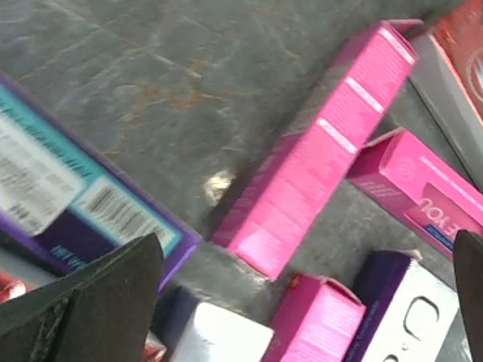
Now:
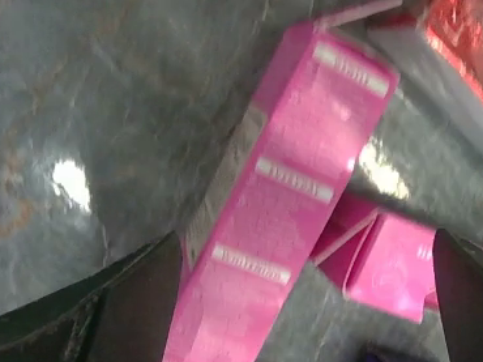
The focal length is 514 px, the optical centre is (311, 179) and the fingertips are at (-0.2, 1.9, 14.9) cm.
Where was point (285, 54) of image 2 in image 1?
[354, 42]
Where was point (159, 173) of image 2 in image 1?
[272, 96]
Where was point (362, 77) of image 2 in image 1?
[402, 51]
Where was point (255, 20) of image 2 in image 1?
[335, 27]
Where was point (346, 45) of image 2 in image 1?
[395, 33]
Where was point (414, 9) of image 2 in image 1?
[428, 27]
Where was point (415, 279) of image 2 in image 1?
[419, 171]
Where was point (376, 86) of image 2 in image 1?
[409, 58]
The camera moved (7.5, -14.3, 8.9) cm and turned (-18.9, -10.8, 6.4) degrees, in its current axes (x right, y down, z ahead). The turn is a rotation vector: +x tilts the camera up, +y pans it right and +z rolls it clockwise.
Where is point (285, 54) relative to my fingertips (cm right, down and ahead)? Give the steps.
Same point in image 1: (354, 42)
Lens distortion: small
Corrected for the turn = (354, 42) rotated by (18.9, 10.8, -6.4) degrees = (441, -186)
Disparity in y = -186 - 54 = -240 px
Pixels from centre = -186 - 179 = -365 px
Depth = (focal length × move down - pixels from centre × move ahead) / disparity = (514 × (-14.3) - (-365) × 8.9) / (-240) = (-7350.2 - (-3248.5)) / (-240) = -4101.7 / (-240) = 17.1 cm
Right of the camera = (x - centre x) × depth / focal length = (285 - 311) × 17.1 / 514 = -0.9 cm
Down from the camera = (y - centre y) × depth / focal length = (54 - 179) × 17.1 / 514 = -4.2 cm
Offset = (right, down, depth) - fingertips = (-0.9, -4.2, 17.1) - (-0.2, 1.9, 14.9) = (-0.7, -6.1, 2.2) cm
Would closing now pinch that exact spot? no
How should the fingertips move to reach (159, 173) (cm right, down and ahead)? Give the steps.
Same point in image 1: (272, 96)
Lens distortion: small
Corrected for the turn = (272, 96) rotated by (18.9, 10.8, -6.4) degrees = (351, -96)
Disparity in y = -96 - 173 = -269 px
Pixels from centre = -96 - 179 = -275 px
Depth = (focal length × move down - pixels from centre × move ahead) / disparity = (514 × (-14.3) - (-275) × 8.9) / (-269) = (-7350.2 - (-2447.5)) / (-269) = -4902.7 / (-269) = 18.2 cm
Right of the camera = (x - centre x) × depth / focal length = (159 - 311) × 18.2 / 514 = -5.4 cm
Down from the camera = (y - centre y) × depth / focal length = (173 - 179) × 18.2 / 514 = -0.2 cm
Offset = (right, down, depth) - fingertips = (-5.4, -0.2, 18.2) - (-0.2, 1.9, 14.9) = (-5.2, -2.1, 3.3) cm
Would closing now pinch that exact spot? no
